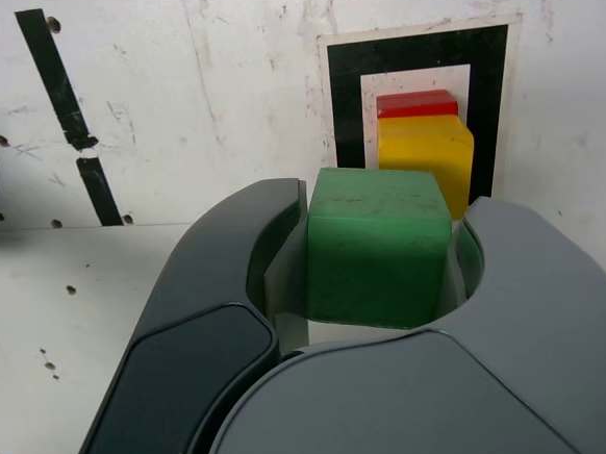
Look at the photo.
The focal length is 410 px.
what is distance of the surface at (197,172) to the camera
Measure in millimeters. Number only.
285
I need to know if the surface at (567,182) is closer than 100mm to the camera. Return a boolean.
False
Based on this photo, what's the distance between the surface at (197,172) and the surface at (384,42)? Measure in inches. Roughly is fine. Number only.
6
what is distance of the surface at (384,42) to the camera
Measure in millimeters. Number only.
230
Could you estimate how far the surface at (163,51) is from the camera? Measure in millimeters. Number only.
248
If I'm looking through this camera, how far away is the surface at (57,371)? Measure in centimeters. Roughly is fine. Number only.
41
